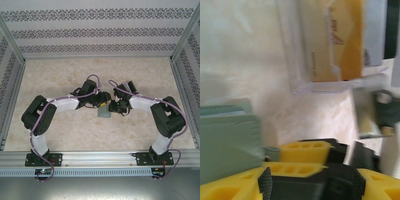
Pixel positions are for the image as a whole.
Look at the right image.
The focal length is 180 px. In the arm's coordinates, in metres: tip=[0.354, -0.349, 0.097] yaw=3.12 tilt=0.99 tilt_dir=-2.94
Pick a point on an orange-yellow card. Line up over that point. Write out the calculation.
Orange-yellow card: pixel (339, 41)
Where the gripper would land: (227, 140)
Error right in the image: about 0.095 m
Error up in the image: about 0.077 m
Image right, in the arm's axes = (cos(yaw), sin(yaw)) = (cos(3.12), sin(3.12)) = (-1.000, 0.022)
Image up, in the arm's axes = (-sin(yaw), cos(yaw)) = (-0.022, -1.000)
Move = error right * image right + error up * image up = 0.095 * (-1.000, 0.022) + 0.077 * (-0.022, -1.000) = (-0.097, -0.075) m
Target = tip + move = (0.354, -0.349) + (-0.097, -0.075) = (0.257, -0.424) m
Distance to move = sqrt((-0.097)^2 + (-0.075)^2) = 0.123 m
Lined up already (within 0.02 m)? 0.123 >= 0.02, so no
